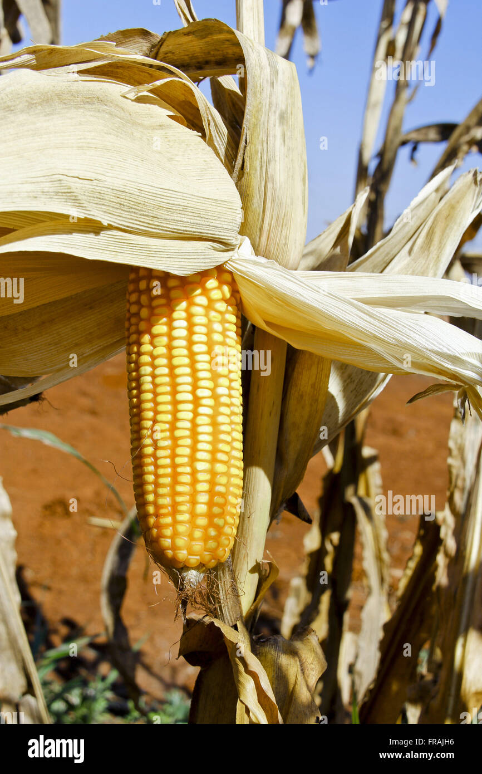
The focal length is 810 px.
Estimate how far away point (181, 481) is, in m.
0.367
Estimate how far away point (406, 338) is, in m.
0.389
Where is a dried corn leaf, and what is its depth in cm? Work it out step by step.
Pixel: (259, 133)
Edge pixels: (212, 19), (299, 261)
Span in the image = sqrt((299 - 212)^2 + (261 - 19)^2) = 257 px
Physical span ≈ 12.6 cm
Depth = focal length * physical span / span in the image = 810 * 12.6 / 257 = 39.7 cm
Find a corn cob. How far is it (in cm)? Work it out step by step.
Pixel: (186, 412)
Edge pixels: (182, 278), (191, 566)
Span in the image = sqrt((191 - 182)^2 + (566 - 278)^2) = 288 px
Physical span ≈ 13.2 cm
Depth = focal length * physical span / span in the image = 810 * 13.2 / 288 = 37.1 cm
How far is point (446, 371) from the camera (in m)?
0.399
